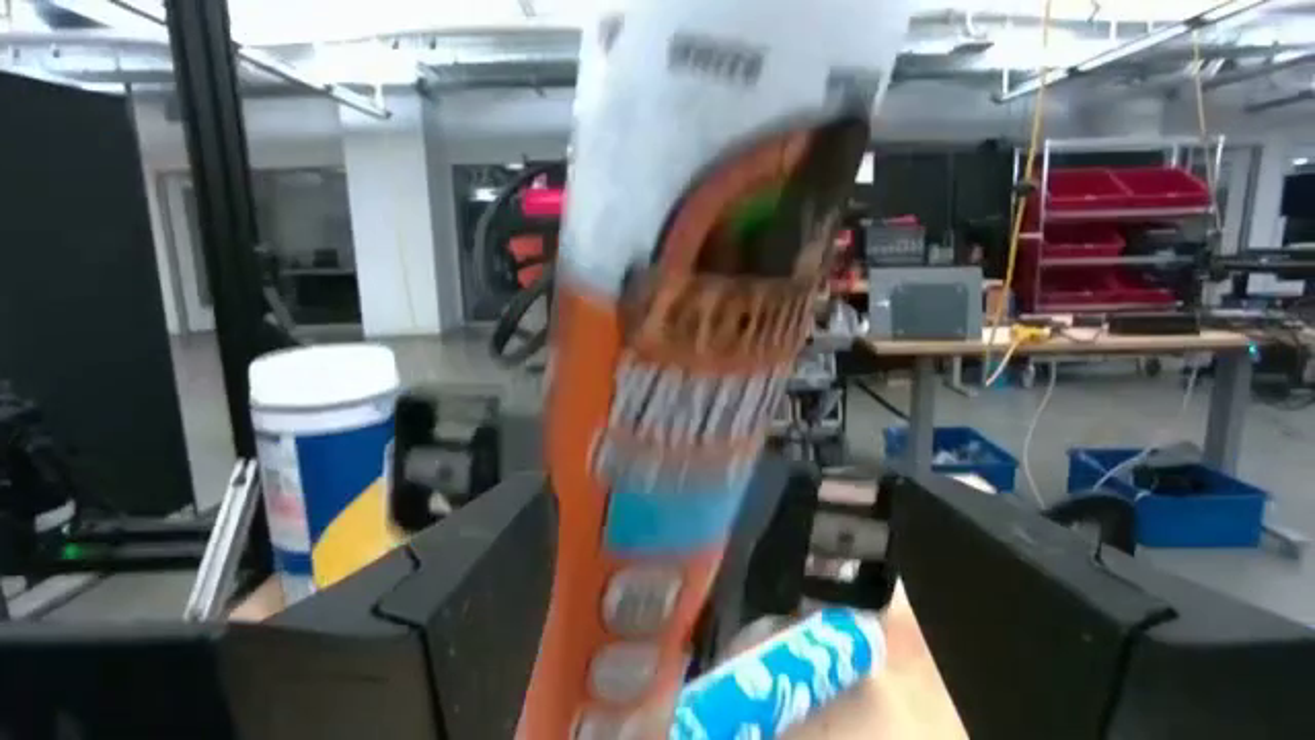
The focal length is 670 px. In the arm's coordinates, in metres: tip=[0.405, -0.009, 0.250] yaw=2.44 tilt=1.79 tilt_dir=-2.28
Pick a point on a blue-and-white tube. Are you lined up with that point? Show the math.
Blue-and-white tube: at (765, 689)
Going straight down, the gripper lands at: (726, 487)
Gap right in the image: about 0.043 m
Gap up in the image: about 0.242 m, after correcting for the viewing angle (in raw pixels, the point is below the landing spot)
Image right, in the arm's axes = (cos(yaw), sin(yaw)) = (cos(2.44), sin(2.44)) = (-0.764, 0.645)
Image up, in the arm's axes = (-sin(yaw), cos(yaw)) = (-0.645, -0.764)
Move = gap right * image right + gap up * image up = 0.043 * (-0.764, 0.645) + 0.242 * (-0.645, -0.764) = (-0.189, -0.157) m
Target = tip + move = (0.405, -0.009) + (-0.189, -0.157) = (0.216, -0.166) m
Length of the move = sqrt((-0.189)^2 + (-0.157)^2) = 0.246 m
Lined up (within 0.02 m)? 0.246 >= 0.02, so no
